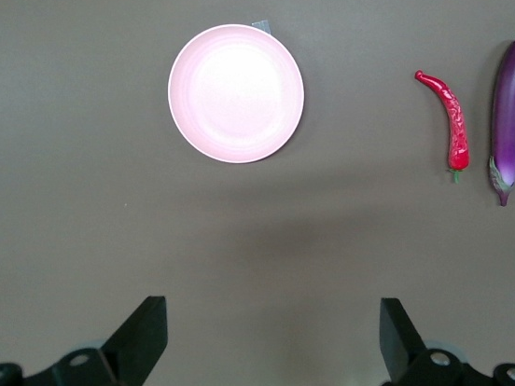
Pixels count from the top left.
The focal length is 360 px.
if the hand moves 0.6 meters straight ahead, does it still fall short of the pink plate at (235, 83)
No.
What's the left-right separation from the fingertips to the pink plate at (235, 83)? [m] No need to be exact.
Left: 0.08 meters.
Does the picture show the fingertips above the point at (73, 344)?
Yes.
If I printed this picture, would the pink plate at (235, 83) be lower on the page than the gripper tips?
No.
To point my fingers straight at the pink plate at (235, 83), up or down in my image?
Up.
